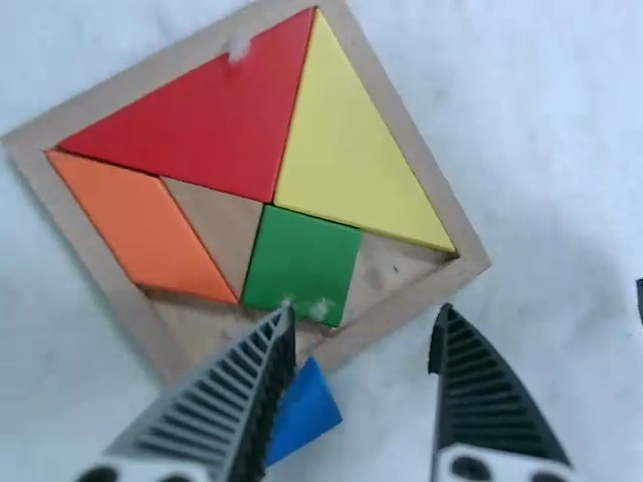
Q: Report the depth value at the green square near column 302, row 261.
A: Roughly 15.7 centimeters from the viewpoint.
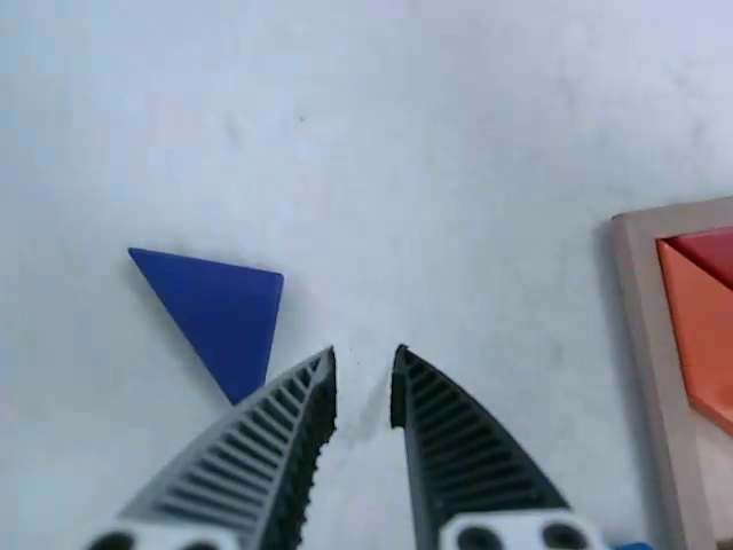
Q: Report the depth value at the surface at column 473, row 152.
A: Roughly 16.5 centimeters from the viewpoint.
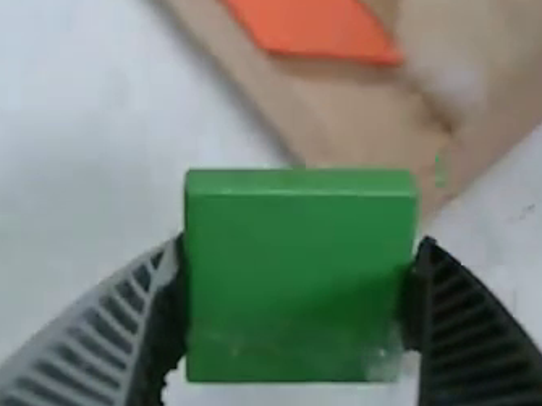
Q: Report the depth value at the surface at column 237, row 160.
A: Roughly 18.8 centimeters from the viewpoint.
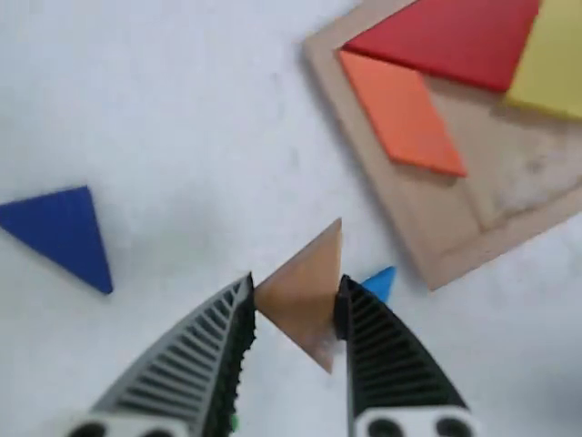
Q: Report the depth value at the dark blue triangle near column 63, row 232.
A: Roughly 17.2 centimeters from the viewpoint.
